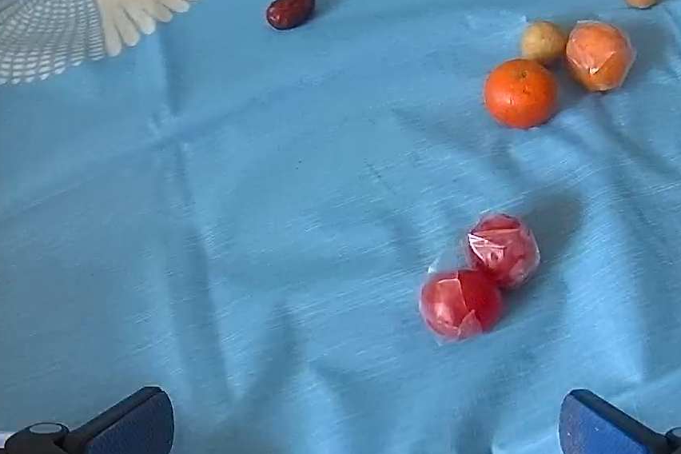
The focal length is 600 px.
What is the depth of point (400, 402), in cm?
23.7
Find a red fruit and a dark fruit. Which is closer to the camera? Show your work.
Red fruit: at (460, 302), depth: about 23.6 cm
Dark fruit: at (292, 9), depth: about 34.7 cm
Compare the depths: 23.6 < 34.7
Answer: red fruit
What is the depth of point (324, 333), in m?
0.258
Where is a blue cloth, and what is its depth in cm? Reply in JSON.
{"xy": [221, 212], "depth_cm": 29.7}
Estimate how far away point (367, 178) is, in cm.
29.6
